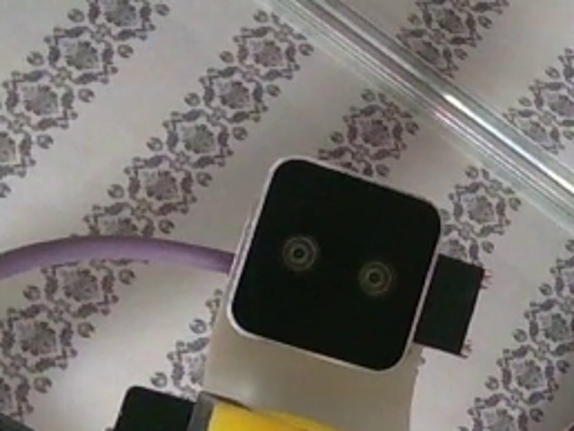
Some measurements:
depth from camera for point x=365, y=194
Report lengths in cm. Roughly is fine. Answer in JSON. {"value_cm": 20}
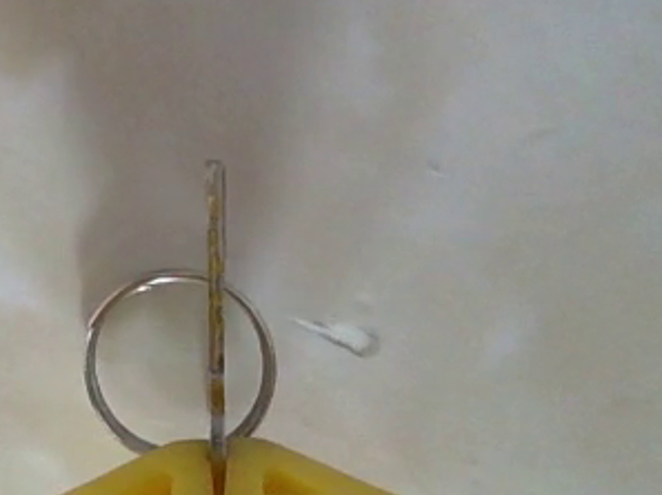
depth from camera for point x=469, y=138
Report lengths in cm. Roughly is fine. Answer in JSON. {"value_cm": 10}
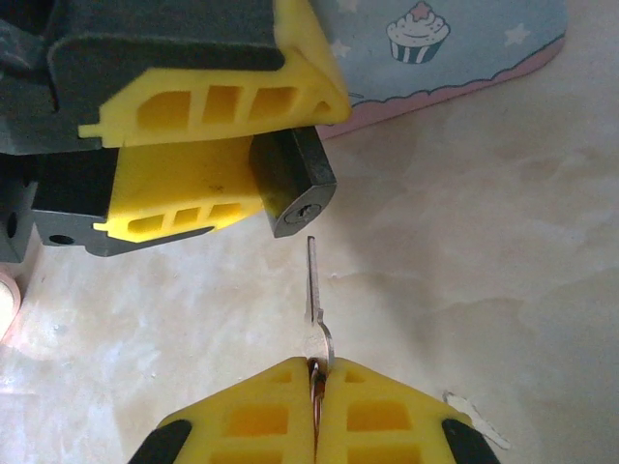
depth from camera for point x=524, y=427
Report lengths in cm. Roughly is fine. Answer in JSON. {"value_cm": 8}
